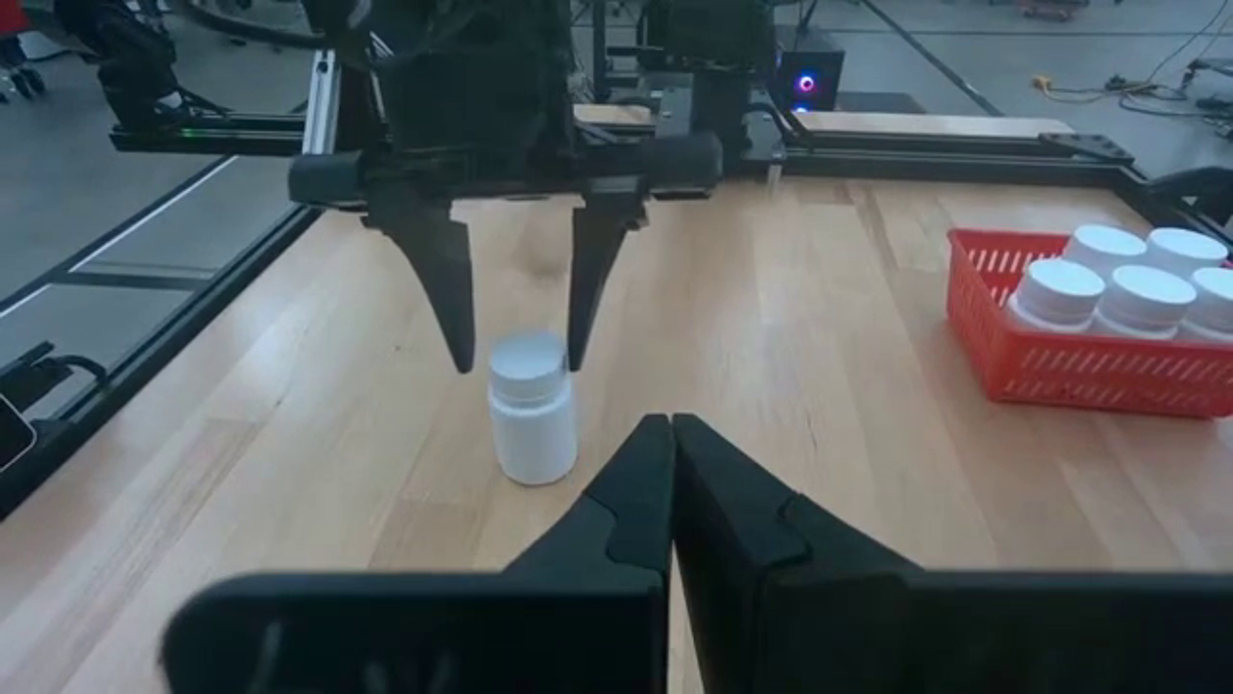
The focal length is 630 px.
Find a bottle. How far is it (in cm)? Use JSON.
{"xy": [528, 369], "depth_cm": 28.1}
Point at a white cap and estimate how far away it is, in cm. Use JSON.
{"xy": [1149, 297], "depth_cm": 31.1}
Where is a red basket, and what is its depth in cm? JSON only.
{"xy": [1093, 373], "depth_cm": 33.0}
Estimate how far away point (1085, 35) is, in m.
4.006
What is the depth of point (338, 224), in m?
0.540
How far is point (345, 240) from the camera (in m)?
0.518
